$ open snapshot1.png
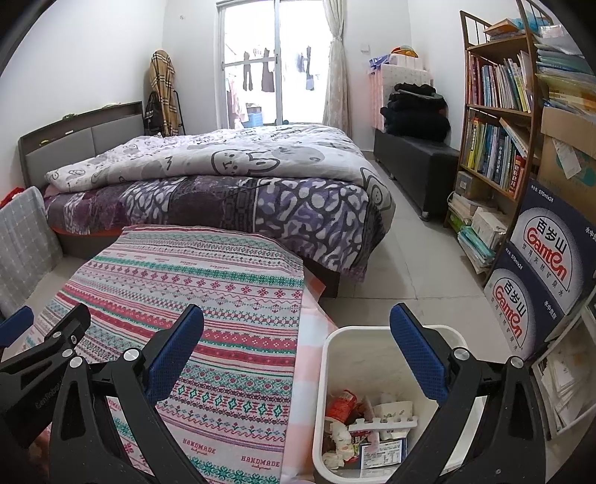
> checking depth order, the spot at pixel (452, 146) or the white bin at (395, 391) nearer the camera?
The white bin at (395, 391).
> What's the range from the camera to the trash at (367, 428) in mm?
301 mm.
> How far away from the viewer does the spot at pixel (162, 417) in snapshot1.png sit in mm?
180 mm.
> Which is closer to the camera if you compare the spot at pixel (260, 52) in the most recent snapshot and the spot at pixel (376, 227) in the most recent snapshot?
The spot at pixel (376, 227) in the most recent snapshot.
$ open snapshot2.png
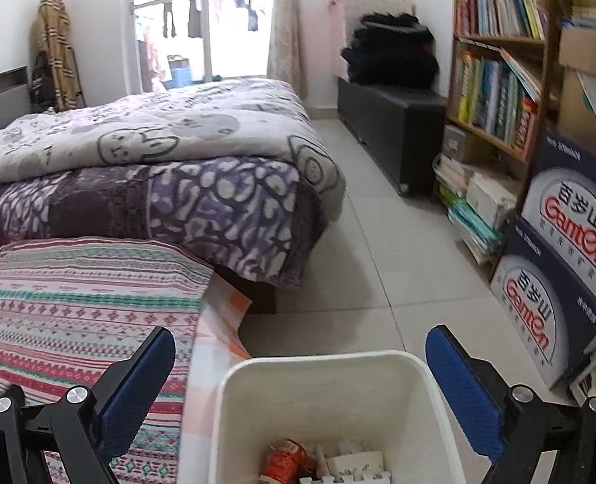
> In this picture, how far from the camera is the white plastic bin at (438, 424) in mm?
242 mm.
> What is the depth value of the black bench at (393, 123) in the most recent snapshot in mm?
1125 mm.
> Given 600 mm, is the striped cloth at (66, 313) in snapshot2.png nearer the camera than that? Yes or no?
Yes.
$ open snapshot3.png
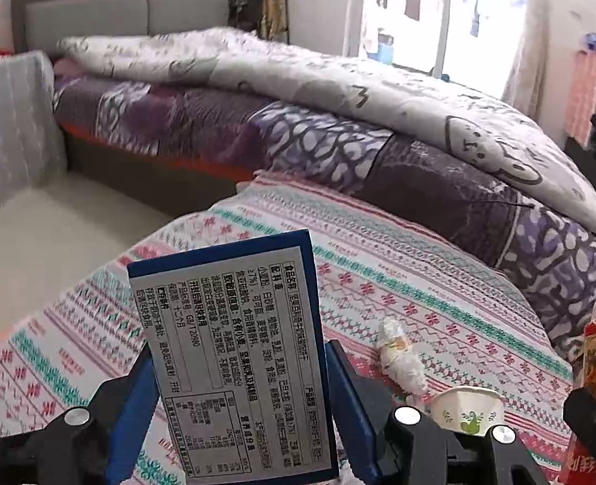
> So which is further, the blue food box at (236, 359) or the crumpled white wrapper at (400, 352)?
The crumpled white wrapper.
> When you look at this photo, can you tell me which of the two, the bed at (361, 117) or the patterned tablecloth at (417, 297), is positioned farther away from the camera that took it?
The bed.
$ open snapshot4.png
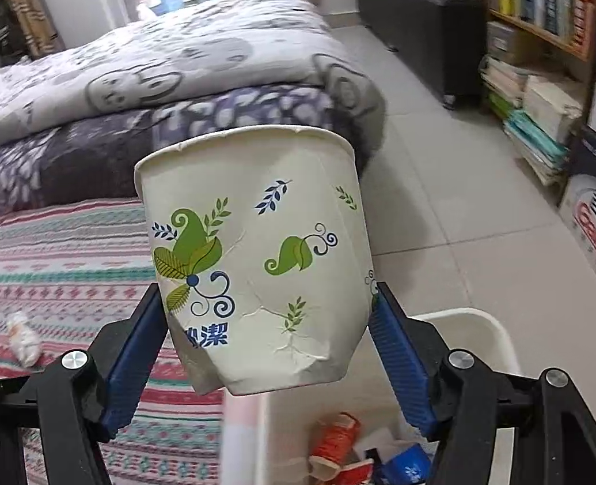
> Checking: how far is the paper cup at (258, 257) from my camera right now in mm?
101 mm.
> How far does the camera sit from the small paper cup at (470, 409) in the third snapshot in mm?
242 mm.
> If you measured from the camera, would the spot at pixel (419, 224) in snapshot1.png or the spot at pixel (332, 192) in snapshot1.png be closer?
The spot at pixel (332, 192) in snapshot1.png.
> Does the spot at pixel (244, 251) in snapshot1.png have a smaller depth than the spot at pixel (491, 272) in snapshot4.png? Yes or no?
Yes.
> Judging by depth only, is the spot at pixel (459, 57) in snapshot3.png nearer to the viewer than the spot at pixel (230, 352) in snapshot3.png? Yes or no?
No.
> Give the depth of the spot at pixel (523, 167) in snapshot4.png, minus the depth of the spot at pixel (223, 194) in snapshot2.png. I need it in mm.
307 mm.
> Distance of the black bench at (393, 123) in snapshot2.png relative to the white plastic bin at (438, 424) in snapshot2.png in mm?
1122 mm.
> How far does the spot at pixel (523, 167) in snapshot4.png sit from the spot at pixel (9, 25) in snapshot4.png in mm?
2906 mm.
